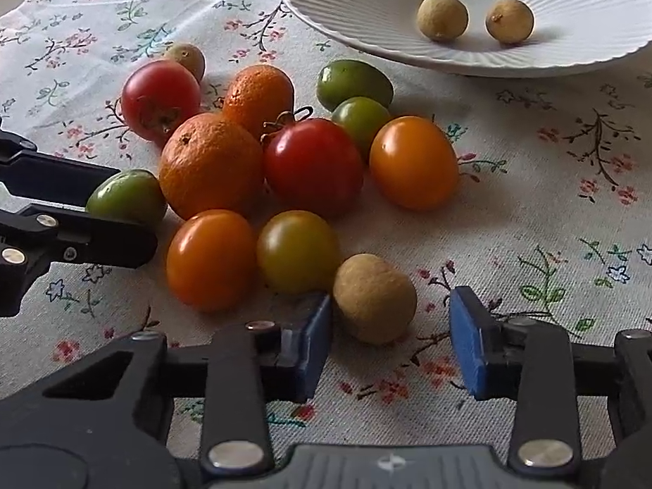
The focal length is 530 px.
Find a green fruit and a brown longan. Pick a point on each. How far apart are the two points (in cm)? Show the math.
Green fruit: pixel (127, 196), depth: about 17.4 cm
Brown longan: pixel (374, 298), depth: about 14.7 cm
Gap across the image: about 9.5 cm
Depth gap = 17.4 - 14.7 = 2.7 cm
Total distance = sqrt(gap across the image^2 + depth gap^2) = sqrt(9.5^2 + 2.7^2) = 9.9 cm
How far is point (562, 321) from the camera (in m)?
0.16
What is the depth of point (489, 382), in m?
0.09
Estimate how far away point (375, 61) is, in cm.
26.2
